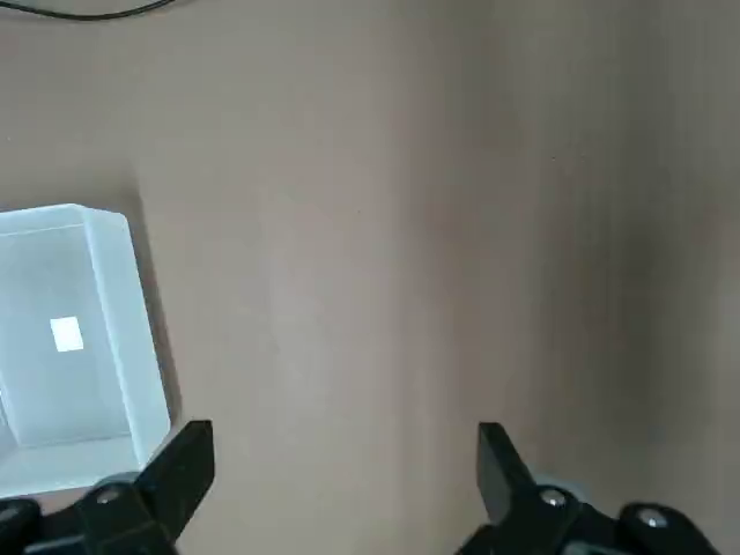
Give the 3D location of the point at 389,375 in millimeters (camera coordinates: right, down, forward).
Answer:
(23, 123, 604)

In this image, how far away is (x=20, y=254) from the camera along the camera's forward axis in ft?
1.874

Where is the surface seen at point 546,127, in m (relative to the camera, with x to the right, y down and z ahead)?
(0.219, -0.197, 0.562)

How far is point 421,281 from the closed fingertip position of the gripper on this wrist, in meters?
0.441

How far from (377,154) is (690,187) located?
0.406m

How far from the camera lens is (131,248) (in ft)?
1.872

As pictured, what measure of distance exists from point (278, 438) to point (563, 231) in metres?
0.472

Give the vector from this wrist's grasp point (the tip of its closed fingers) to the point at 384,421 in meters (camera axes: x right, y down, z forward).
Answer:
(0.025, 0.137, 0.457)

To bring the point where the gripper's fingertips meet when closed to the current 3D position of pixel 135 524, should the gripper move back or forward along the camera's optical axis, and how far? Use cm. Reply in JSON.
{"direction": "back", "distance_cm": 7.2}

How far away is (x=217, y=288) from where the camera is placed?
586mm

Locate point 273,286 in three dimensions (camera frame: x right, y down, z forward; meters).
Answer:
(-0.129, 0.003, 0.586)

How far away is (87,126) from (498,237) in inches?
21.23

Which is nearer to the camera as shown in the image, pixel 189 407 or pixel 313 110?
pixel 313 110

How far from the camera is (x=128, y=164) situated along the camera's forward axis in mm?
564

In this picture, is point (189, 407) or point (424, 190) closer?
point (424, 190)

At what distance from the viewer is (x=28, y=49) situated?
545 millimetres

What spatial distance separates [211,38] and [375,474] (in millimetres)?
606

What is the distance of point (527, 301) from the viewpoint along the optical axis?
59.2 centimetres

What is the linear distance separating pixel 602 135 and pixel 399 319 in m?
0.349

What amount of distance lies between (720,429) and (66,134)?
95.4 cm

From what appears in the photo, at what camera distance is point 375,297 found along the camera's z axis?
59.0 centimetres

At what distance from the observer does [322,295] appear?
58.9 centimetres

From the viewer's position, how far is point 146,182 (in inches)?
22.31

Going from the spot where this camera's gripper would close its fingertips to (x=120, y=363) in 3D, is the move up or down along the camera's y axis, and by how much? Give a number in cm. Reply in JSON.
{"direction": "down", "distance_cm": 3.9}

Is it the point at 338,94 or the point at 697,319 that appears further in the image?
the point at 697,319
